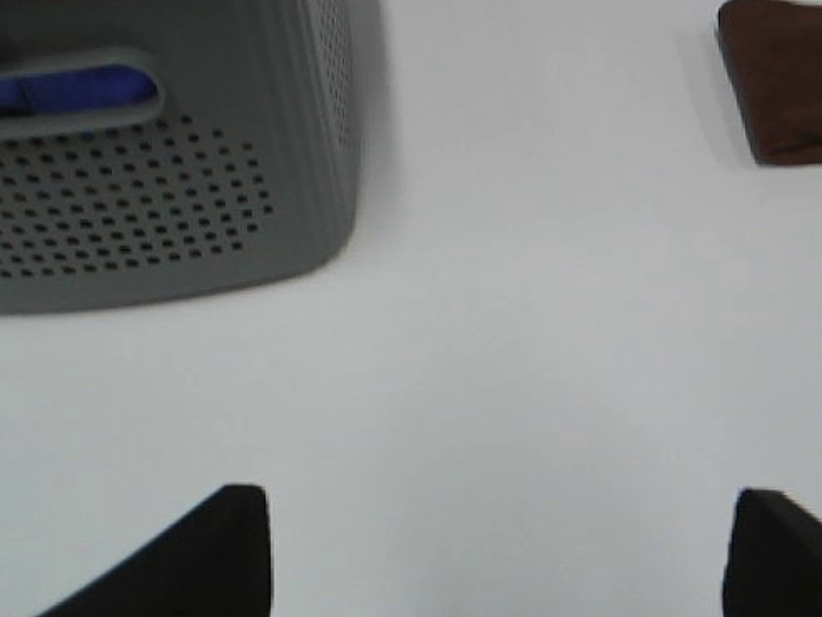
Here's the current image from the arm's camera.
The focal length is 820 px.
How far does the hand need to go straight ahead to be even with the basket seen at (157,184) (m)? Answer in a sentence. Ignoring sideways offset, the basket seen at (157,184) is ahead of the fingertips along the gripper's axis by 0.290 meters.
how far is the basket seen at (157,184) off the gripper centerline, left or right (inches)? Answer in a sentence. Relative to the jaws, the side-to-side position of the basket seen at (157,184) is 6.2 inches to the left.
